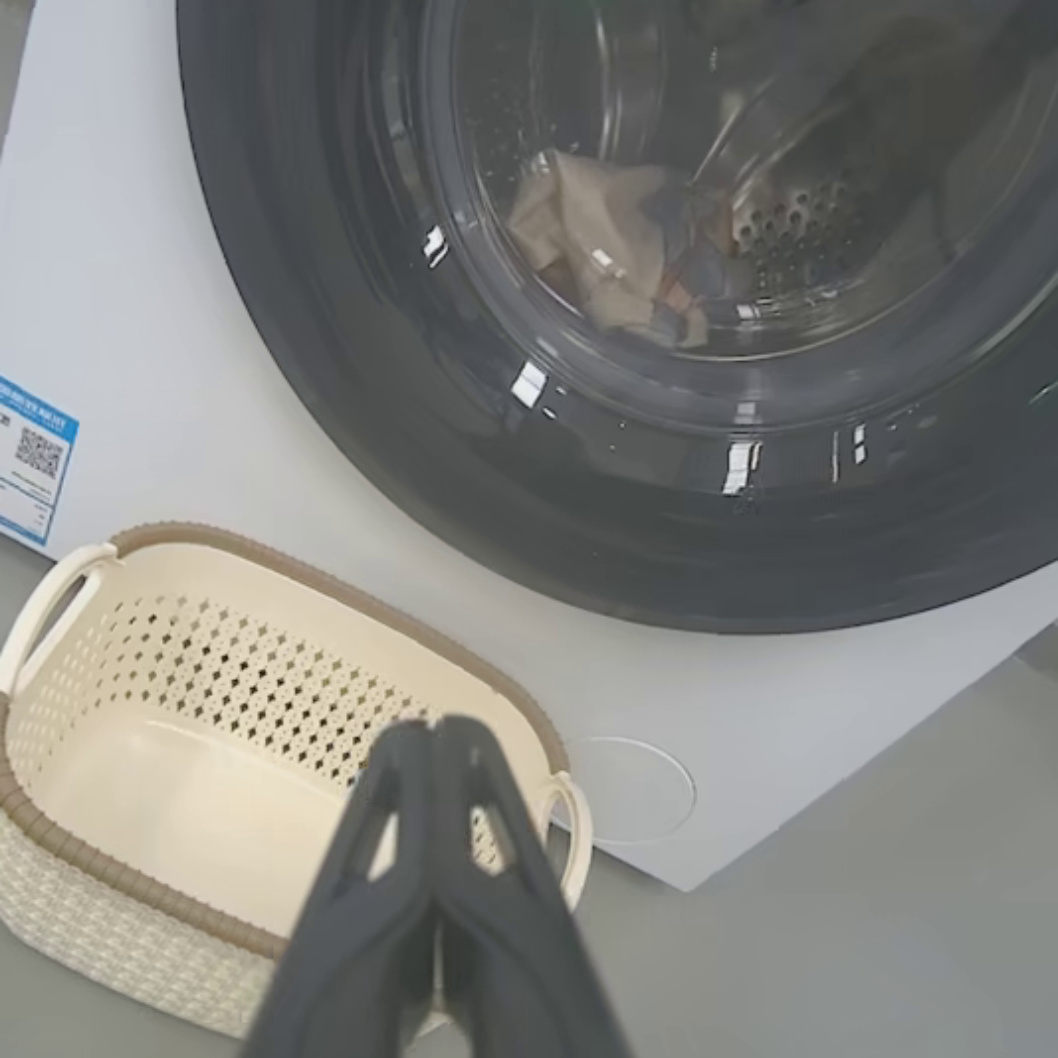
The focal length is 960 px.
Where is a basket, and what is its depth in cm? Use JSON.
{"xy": [203, 680], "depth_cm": 57.2}
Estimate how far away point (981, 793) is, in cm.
102.4
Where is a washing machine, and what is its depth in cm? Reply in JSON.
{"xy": [696, 260], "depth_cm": 49.8}
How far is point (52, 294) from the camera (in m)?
0.485
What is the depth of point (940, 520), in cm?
42.3
